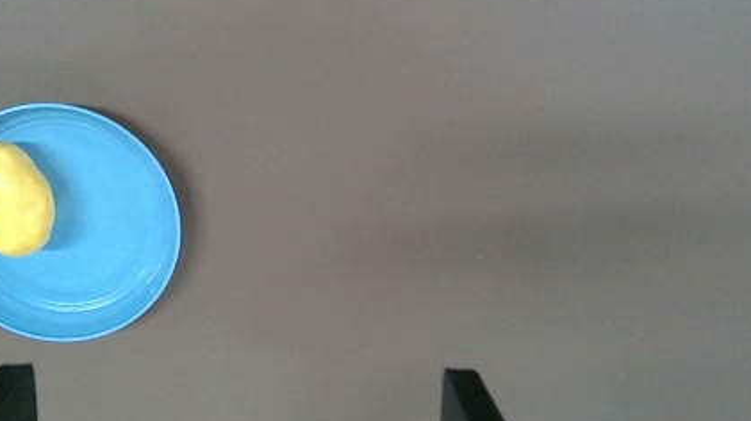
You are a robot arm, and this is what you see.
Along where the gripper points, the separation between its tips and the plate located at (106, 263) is 39.8cm.
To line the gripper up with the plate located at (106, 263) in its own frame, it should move 13.8cm left and 9.4cm down.
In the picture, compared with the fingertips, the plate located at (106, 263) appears higher.
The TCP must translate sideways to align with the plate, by 13.8cm left.
